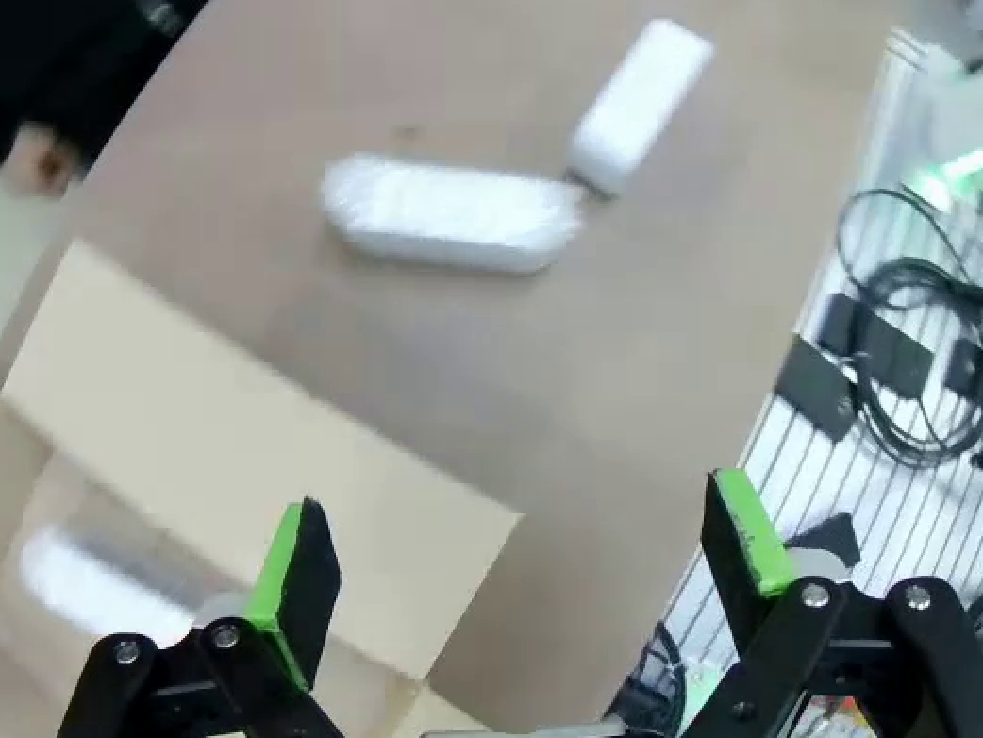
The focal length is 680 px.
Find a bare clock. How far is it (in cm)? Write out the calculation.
Location: (642, 106)
Edge pixels: (607, 84), (665, 123)
Size in pixels = √((665 − 607)² + (123 − 84)²) = 70 px
Physical size ≈ 5.1 cm
Distance from the camera = focal length × physical size ÷ size in pixels = 680 × 5.1 ÷ 70 = 49.5 cm
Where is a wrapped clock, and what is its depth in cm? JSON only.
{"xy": [449, 216], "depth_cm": 45.0}
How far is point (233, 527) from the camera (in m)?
0.382
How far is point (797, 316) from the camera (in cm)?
52.1
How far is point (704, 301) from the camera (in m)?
0.522
